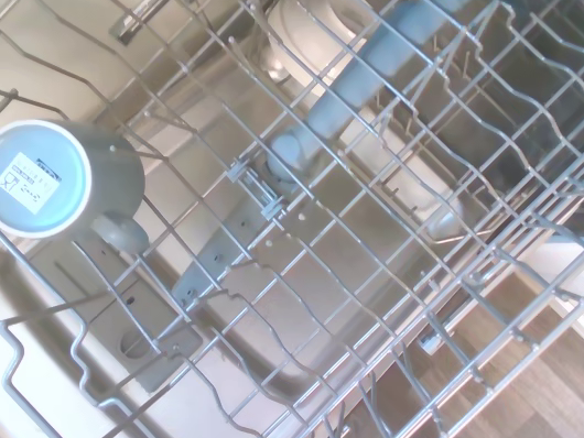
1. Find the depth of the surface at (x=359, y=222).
79.0 cm
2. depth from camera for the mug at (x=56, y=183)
42.7 cm
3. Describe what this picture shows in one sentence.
The picture looks down into an open dishwasher, where an upside-down mug with a sticker on its base sits on a mostly empty metal wire rack.
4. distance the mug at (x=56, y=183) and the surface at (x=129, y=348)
33.5 cm
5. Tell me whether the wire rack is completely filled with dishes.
No, the wire rack is mostly empty.
